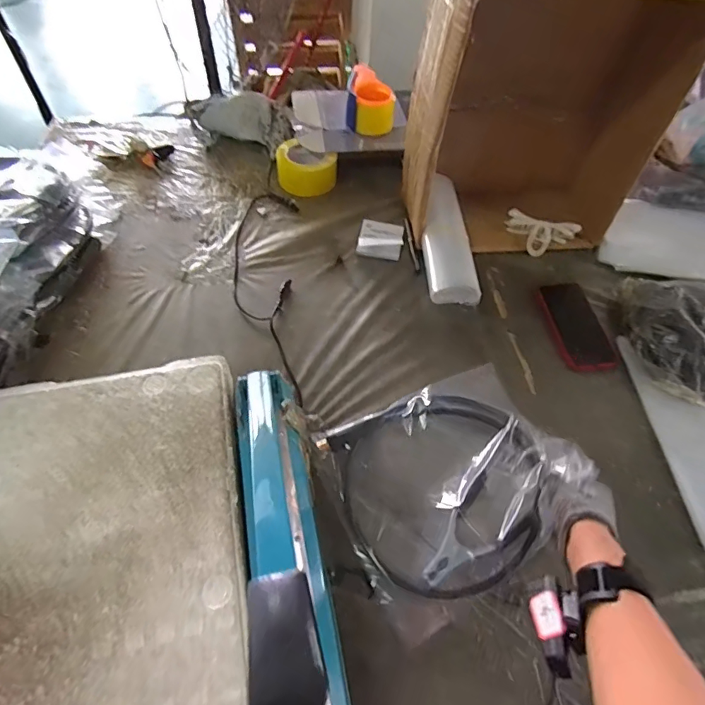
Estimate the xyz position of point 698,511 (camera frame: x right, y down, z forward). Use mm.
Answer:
(426, 195, 568)

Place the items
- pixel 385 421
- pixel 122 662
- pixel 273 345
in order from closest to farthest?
pixel 122 662, pixel 385 421, pixel 273 345

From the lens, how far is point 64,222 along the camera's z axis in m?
0.735

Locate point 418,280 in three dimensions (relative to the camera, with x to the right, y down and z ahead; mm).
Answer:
(112, -121, 781)

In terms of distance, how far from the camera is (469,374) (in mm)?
663

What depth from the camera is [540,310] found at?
2.496 feet

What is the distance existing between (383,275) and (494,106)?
0.374m

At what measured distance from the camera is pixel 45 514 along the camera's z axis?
1.566 ft

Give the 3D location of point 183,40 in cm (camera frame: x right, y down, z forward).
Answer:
(-43.5, -80.2, 118.9)

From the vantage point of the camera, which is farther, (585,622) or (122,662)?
(122,662)

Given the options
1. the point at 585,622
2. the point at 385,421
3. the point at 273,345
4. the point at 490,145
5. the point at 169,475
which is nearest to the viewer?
the point at 585,622

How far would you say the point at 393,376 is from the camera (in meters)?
0.671

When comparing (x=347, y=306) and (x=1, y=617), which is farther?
(x=347, y=306)

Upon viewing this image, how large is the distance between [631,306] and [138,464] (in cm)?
74.3

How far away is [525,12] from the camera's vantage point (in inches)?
28.73

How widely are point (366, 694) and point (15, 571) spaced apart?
36.3cm

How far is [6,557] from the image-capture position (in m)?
0.455

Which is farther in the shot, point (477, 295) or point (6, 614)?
point (477, 295)

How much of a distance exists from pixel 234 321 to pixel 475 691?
55.3 centimetres

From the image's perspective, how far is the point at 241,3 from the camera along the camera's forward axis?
1861 mm

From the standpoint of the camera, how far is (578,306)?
2.508 feet

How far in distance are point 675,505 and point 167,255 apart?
83.6cm

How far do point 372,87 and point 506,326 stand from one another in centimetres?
54.0
